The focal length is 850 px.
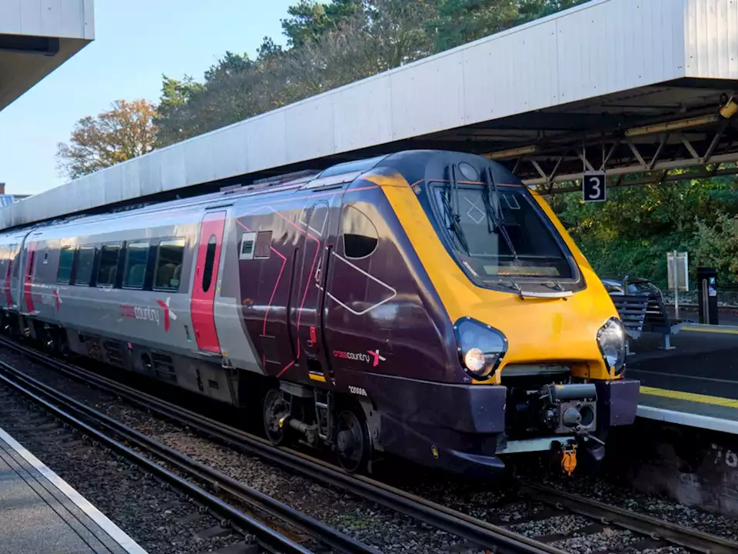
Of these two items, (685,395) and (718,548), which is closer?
(718,548)

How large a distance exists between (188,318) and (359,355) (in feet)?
13.1

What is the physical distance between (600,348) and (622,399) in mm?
471

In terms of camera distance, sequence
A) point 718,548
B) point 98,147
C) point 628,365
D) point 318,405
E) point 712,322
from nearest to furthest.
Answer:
point 718,548, point 318,405, point 628,365, point 712,322, point 98,147

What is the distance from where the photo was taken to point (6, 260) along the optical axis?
2111 centimetres

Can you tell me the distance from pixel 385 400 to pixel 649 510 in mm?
2681

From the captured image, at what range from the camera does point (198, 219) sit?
35.6ft

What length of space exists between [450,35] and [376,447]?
28.1 meters

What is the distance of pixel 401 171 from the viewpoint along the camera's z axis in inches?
305

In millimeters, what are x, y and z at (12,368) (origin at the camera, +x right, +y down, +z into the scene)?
(-7314, 1872, 16999)

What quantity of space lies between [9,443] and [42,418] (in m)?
3.19

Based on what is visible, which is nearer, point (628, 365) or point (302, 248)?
point (302, 248)

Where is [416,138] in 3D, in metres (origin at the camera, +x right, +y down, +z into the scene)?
(0.72, -2.10, 12.96)

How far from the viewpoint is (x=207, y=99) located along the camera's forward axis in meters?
47.8

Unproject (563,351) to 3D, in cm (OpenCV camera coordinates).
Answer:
(160, 61, 711)

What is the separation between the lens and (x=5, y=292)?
21.0m

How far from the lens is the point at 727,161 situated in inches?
563

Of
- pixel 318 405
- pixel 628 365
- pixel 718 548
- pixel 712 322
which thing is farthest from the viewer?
pixel 712 322

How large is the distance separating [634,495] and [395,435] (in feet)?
8.77

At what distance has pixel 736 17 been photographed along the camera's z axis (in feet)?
31.5

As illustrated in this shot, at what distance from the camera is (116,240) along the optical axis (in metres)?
13.7

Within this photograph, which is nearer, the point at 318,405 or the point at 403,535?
the point at 403,535

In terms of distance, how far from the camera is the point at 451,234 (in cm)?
750
